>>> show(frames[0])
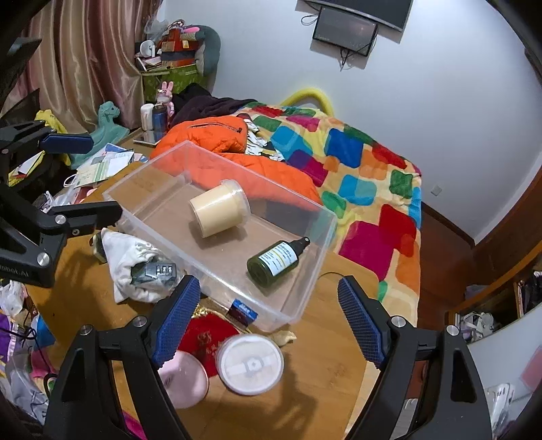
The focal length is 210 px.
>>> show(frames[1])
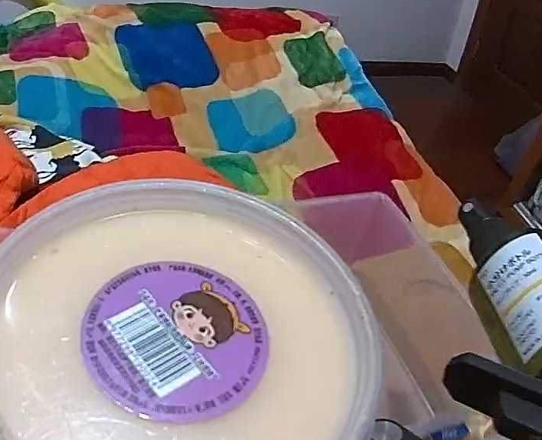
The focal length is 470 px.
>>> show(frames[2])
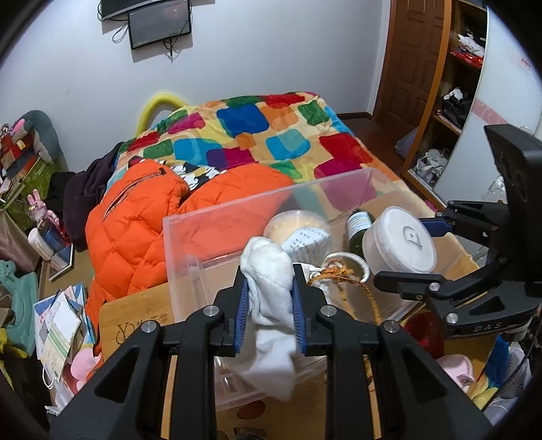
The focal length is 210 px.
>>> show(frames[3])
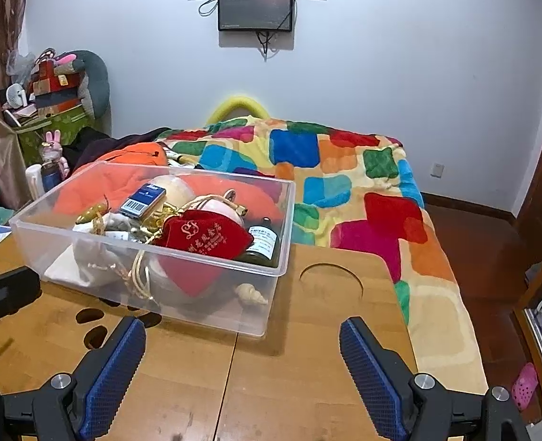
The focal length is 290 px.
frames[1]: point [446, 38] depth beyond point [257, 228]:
222 cm.
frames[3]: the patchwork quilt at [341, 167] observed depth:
75 cm.
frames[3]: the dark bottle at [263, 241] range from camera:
26 cm.
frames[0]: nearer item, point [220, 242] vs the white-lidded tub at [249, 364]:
The white-lidded tub at [249, 364].
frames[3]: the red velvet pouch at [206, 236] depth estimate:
24 cm.
